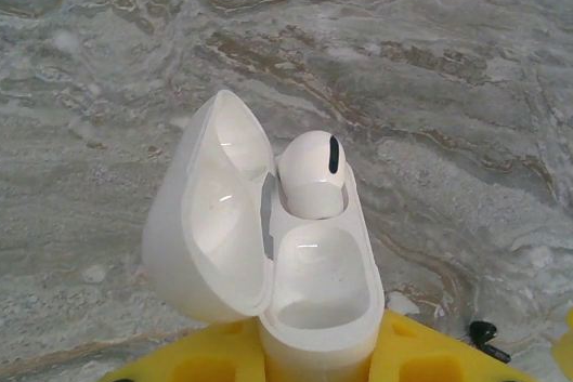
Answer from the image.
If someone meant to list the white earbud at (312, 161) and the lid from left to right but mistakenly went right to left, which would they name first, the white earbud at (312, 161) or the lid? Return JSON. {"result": "the white earbud"}
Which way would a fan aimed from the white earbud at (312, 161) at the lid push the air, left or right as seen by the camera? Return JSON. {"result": "left"}
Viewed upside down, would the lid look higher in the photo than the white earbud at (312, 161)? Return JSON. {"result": "yes"}
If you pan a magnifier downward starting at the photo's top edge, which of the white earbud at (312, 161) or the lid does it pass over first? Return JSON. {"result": "the white earbud"}
